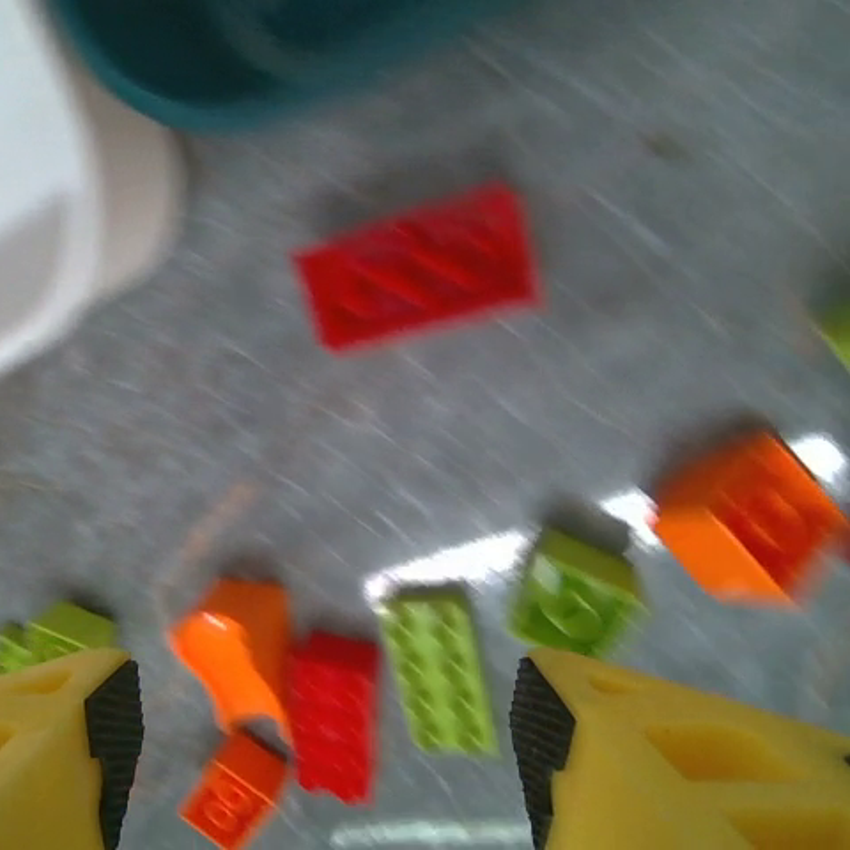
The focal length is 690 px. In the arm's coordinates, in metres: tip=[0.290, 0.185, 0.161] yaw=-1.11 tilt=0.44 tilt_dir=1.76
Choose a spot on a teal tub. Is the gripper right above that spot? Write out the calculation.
Teal tub: at (282, 54)
Going straight down, the gripper lands at: (513, 392)
Error right in the picture ~ -0.073 m
Error up in the picture ~ 0.099 m
Picture right, in the arm's axes = (cos(yaw), sin(yaw)) = (cos(-1.11), sin(-1.11)) = (0.445, -0.896)
Picture up, in the arm's axes = (-sin(yaw), cos(yaw)) = (0.896, 0.445)
Move = error right * picture right + error up * picture up = -0.073 * (0.445, -0.896) + 0.099 * (0.896, 0.445) = (0.056, 0.109) m
Goal = tip + move = (0.290, 0.185) + (0.056, 0.109) = (0.346, 0.294) m
Length of the move = sqrt(0.056**2 + 0.109**2) = 0.123 m
Lined up (within 0.02 m)? 0.123 >= 0.02, so no
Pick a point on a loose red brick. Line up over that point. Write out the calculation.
Loose red brick: at (417, 266)
Going straight down, the gripper lands at: (513, 392)
Error right in the picture ~ -0.026 m
Error up in the picture ~ 0.040 m
Picture right, in the arm's axes = (cos(yaw), sin(yaw)) = (cos(-1.11), sin(-1.11)) = (0.445, -0.896)
Picture up, in the arm's axes = (-sin(yaw), cos(yaw)) = (0.896, 0.445)
Move = error right * picture right + error up * picture up = -0.026 * (0.445, -0.896) + 0.040 * (0.896, 0.445) = (0.024, 0.041) m
Goal = tip + move = (0.290, 0.185) + (0.024, 0.041) = (0.314, 0.226) m
Length of the move = sqrt(0.024**2 + 0.041**2) = 0.048 m
Lined up before moving (within 0.02 m)? 0.048 >= 0.02, so no
